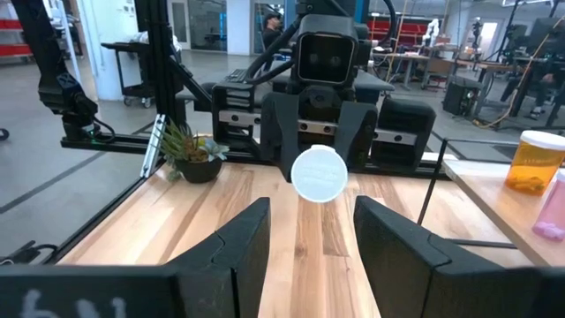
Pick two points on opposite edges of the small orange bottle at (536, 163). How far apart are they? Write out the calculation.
Actual size ≈ 7.2 cm
Opposite edges: (526, 193), (547, 132)
Apparent size = √((547 − 526)² + (193 − 132)²) = 65 px
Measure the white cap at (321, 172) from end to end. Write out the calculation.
Actual size ≈ 2.6 cm
Opposite edges: (297, 191), (341, 158)
Apparent size = √((341 − 297)² + (191 − 158)²) = 55 px
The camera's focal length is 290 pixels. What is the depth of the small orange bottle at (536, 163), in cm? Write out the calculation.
Distance from the camera = focal length × actual size ÷ apparent size = 290 × 7.2 ÷ 65 = 32.1 cm
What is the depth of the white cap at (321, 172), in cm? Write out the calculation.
Distance from the camera = focal length × actual size ÷ apparent size = 290 × 2.6 ÷ 55 = 13.7 cm
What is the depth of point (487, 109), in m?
4.181
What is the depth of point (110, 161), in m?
2.410
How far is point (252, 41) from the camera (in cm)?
462.6
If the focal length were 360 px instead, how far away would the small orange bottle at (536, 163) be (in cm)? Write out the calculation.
Distance from the camera = focal length × actual size ÷ apparent size = 360 × 7.2 ÷ 65 = 39.9 cm
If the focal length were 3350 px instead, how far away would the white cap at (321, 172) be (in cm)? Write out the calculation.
Distance from the camera = focal length × actual size ÷ apparent size = 3350 × 2.6 ÷ 55 = 158.4 cm
